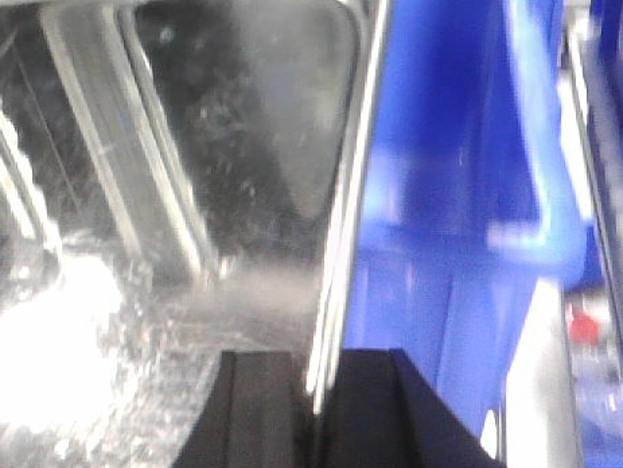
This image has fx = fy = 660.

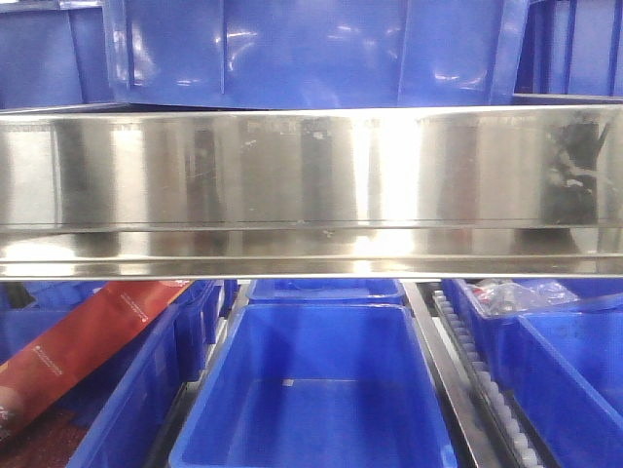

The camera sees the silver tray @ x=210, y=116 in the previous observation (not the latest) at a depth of 234 millimetres.
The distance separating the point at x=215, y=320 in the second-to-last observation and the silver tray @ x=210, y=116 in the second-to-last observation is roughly 73 millimetres.
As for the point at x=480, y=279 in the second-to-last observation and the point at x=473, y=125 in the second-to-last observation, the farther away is the point at x=473, y=125 in the second-to-last observation.
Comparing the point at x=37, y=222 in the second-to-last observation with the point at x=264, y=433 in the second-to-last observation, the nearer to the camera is the point at x=264, y=433 in the second-to-last observation.
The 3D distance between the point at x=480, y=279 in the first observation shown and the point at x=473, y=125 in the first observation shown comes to 355 millimetres.
